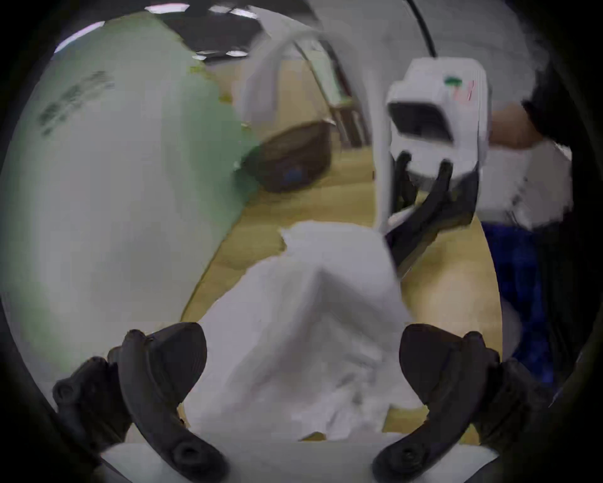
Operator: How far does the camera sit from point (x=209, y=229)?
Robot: ~54.6 centimetres.
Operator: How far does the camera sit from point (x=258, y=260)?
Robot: ~44.7 centimetres.
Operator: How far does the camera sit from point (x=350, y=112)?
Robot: ~169.3 centimetres.
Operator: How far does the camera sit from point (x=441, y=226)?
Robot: ~10.9 centimetres.
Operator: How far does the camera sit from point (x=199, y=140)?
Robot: ~51.0 centimetres.
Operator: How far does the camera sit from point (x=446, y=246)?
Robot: ~25.9 centimetres.
